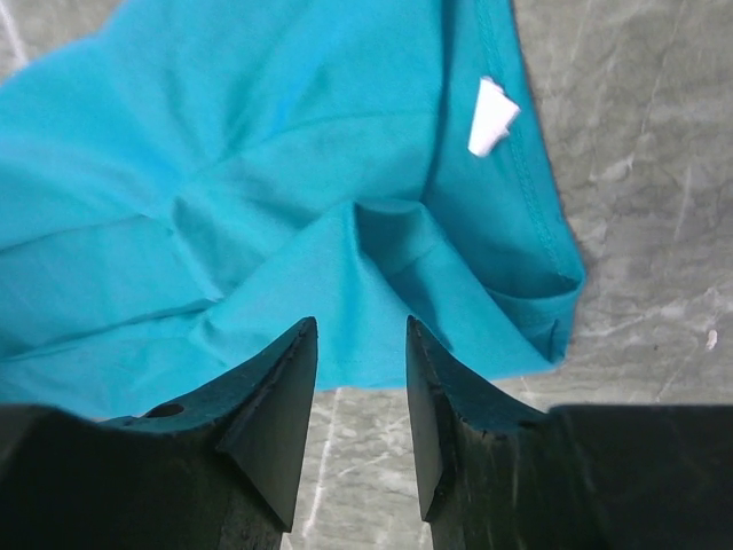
1. how far away is pixel (160, 473) from the camera in this shot
2.0 inches.
2. In the actual world, pixel (225, 127) is how far from pixel (513, 402)?
8.2 inches.
3. In this photo, does pixel (514, 401) lie less than 2 inches from the point the shot was taken from?
No.
4. In this image, which is closer: pixel (513, 402) or pixel (225, 127)?
Pixel (513, 402).
5. How far does pixel (394, 486) sit from pixel (349, 364)?
4.5 inches.
